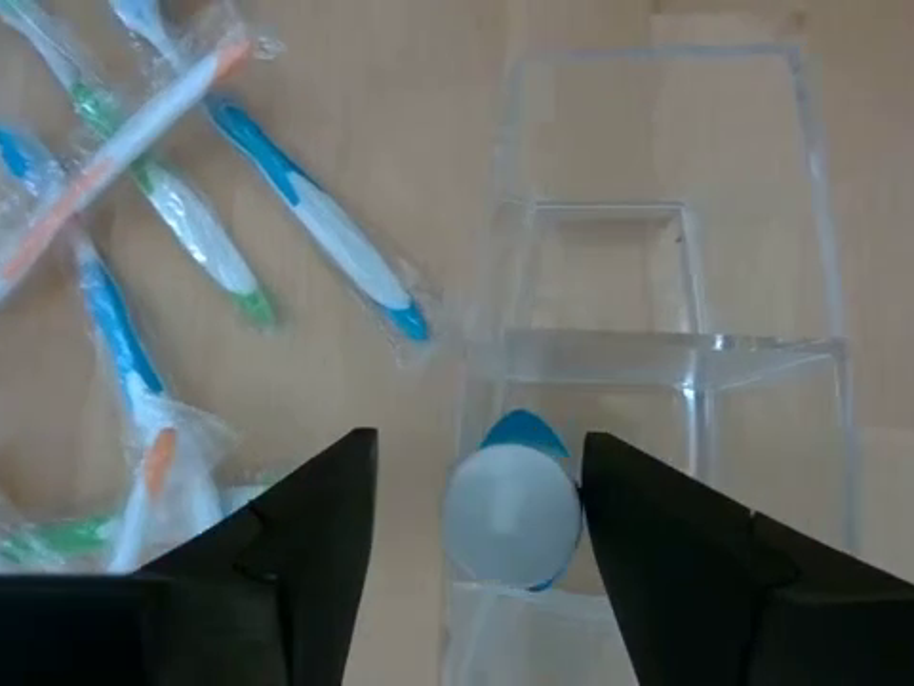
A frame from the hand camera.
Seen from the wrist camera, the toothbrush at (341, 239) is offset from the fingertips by 4 centimeters to the left.
